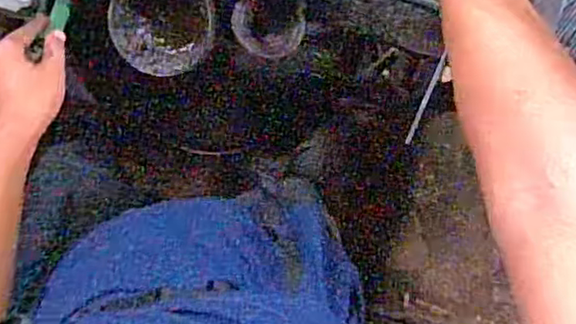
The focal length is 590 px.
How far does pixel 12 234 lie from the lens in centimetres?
49.5

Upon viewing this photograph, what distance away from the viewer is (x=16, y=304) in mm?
450

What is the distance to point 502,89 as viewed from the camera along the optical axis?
1.084ft

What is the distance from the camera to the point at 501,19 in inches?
13.54

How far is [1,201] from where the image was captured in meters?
0.50

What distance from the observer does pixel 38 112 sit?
1.794 feet

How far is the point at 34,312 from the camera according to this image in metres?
0.43

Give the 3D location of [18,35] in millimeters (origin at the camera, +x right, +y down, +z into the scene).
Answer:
(-251, -124, 578)

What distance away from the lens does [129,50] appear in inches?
27.13

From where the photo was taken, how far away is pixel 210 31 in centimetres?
67.4
